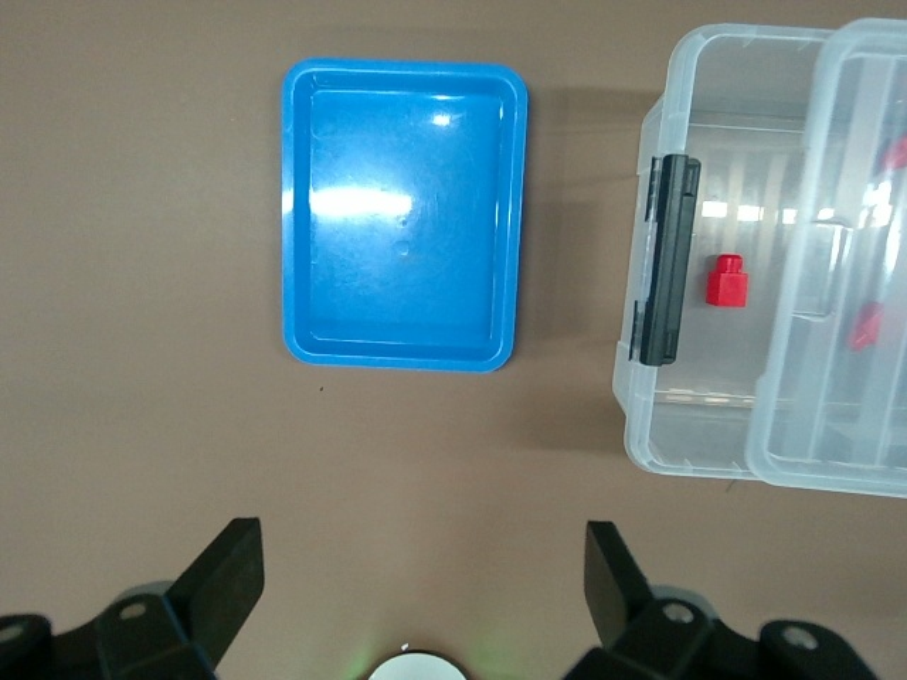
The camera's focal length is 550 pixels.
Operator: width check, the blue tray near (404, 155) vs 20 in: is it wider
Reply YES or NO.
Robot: NO.
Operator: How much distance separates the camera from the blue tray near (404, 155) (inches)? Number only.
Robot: 24.4
